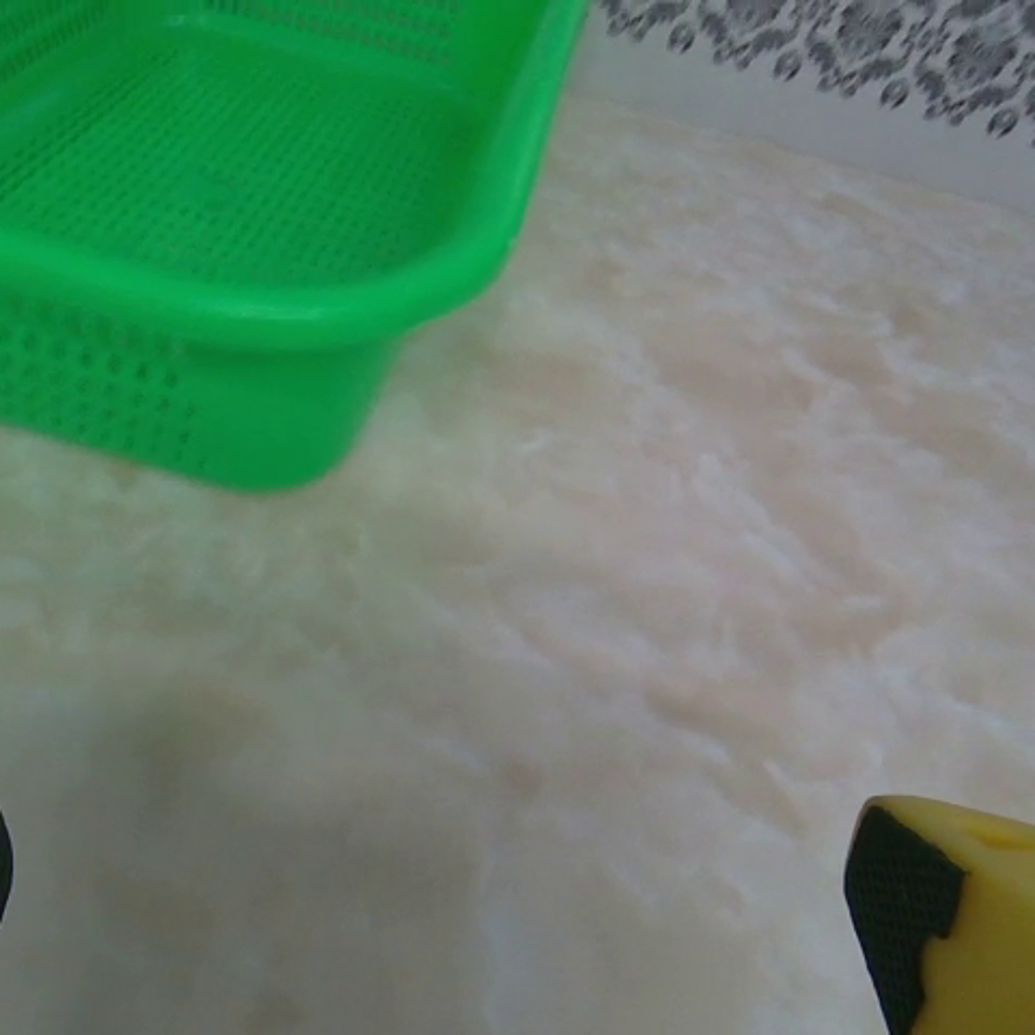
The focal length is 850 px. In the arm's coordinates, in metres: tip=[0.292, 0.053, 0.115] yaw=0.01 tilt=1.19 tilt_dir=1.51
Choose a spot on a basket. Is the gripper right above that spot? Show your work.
Basket: at (132, 389)
Going straight down, the gripper lands at: (332, 1033)
Offset right in the picture ≈ -0.066 m
Offset up in the picture ≈ 0.131 m
Picture right, in the arm's axes = (cos(yaw), sin(yaw)) = (cos(0.01), sin(0.01)) = (1.000, 0.010)
Picture up, in the arm's axes = (-sin(yaw), cos(yaw)) = (-0.010, 1.000)
Move = offset right × picture right + offset up × picture up = -0.066 × (1.000, 0.010) + 0.131 × (-0.010, 1.000) = (-0.067, 0.130) m
Goal = tip + move = (0.292, 0.053) + (-0.067, 0.130) = (0.225, 0.183) m
Length of the move = √((-0.067)² + 0.130²) = 0.146 m
Lined up (within 0.02 m)? 0.146 ≥ 0.02, so no
